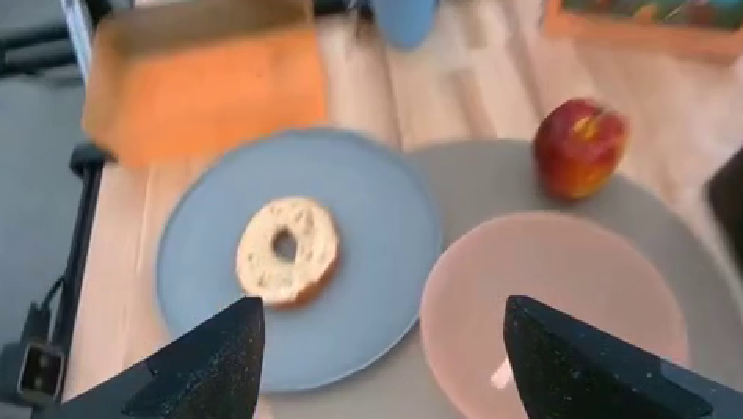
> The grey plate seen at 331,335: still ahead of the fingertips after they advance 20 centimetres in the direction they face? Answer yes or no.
yes
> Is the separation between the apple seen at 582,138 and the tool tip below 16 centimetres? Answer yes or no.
no
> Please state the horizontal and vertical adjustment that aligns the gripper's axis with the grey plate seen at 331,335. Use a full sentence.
The in-plane displacement from the gripper axis to the grey plate seen at 331,335 amounts to 2.3 centimetres left and 17.9 centimetres down.
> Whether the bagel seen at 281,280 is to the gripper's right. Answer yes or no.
no
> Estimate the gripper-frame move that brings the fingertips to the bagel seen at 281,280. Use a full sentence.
The TCP reaches the bagel seen at 281,280 after a tool-frame translation of 6.7 centimetres left, 14.2 centimetres down and 30.4 centimetres forward.
